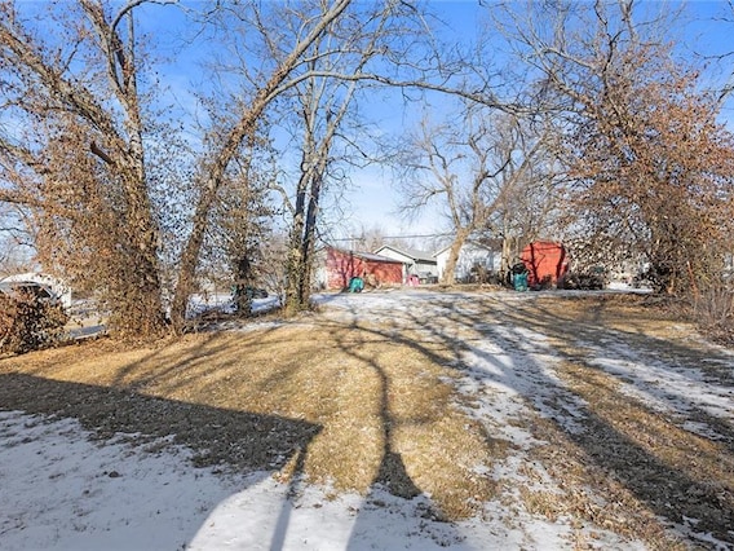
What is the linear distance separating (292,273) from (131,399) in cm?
784

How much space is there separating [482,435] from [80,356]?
7.64 meters

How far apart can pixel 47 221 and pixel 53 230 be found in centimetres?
18

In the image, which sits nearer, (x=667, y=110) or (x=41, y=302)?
(x=41, y=302)

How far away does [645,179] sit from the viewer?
1079 centimetres

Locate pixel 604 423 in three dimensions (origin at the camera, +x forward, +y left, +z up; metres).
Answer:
(4.39, -2.31, -1.45)

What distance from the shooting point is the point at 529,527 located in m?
2.77

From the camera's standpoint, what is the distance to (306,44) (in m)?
9.53

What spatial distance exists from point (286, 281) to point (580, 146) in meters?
9.12

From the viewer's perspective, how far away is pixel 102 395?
5778mm

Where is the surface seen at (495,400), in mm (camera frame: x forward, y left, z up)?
(5093, -1461, -1421)

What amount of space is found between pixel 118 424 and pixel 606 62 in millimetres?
13273

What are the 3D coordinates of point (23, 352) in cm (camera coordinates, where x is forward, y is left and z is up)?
(885, 692, -155)

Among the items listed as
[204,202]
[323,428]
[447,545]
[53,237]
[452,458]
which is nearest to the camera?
[447,545]

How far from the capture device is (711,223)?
1009 cm

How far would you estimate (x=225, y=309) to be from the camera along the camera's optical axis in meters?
12.2

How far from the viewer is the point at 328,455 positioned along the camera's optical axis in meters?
3.77

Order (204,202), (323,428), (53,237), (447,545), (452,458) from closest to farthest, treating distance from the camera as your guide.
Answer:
(447,545) → (452,458) → (323,428) → (53,237) → (204,202)

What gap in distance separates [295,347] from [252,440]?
13.4ft

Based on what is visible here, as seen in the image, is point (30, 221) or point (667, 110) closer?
point (30, 221)

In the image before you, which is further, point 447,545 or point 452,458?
point 452,458

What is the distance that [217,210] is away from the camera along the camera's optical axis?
10.0m

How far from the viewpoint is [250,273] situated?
12.3 meters
